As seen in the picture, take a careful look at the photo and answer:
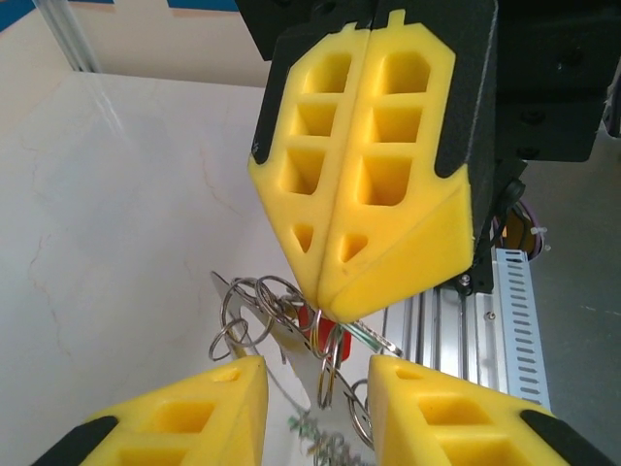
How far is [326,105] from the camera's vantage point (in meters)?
0.088

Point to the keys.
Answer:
(375, 337)

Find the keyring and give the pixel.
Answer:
[239,313]

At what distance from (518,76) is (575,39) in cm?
1.5

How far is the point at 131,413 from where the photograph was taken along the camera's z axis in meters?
0.066

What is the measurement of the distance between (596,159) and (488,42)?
674 millimetres

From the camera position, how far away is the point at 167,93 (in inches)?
29.38

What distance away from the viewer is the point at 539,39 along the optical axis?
0.096 m

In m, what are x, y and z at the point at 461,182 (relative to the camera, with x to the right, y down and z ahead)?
(0.028, -0.009, 0.070)

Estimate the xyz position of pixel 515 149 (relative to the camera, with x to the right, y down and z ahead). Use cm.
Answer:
(6.6, -2.7, 12.3)

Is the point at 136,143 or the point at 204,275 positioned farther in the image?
the point at 136,143

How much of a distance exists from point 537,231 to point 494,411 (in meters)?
0.525

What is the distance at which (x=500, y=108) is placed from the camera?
114mm

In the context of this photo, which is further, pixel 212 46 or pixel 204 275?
pixel 212 46

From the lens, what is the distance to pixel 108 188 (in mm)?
593

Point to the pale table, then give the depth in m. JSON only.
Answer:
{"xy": [115, 194], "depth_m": 0.584}

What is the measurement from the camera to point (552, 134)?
0.373 ft

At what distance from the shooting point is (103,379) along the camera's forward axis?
1.365 feet

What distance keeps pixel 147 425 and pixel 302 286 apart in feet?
0.123

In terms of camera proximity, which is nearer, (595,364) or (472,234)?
(472,234)
